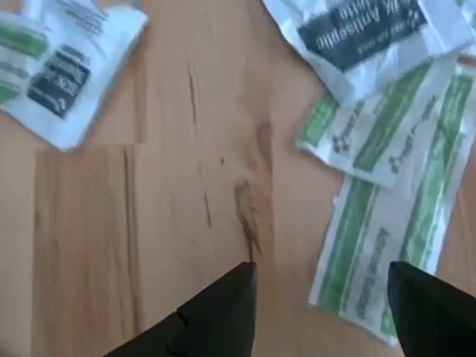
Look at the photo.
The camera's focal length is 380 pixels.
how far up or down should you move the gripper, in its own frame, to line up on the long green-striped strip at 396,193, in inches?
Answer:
Move the gripper 0.8 inches up.
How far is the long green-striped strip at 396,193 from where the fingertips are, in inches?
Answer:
Close to 1.3 inches.
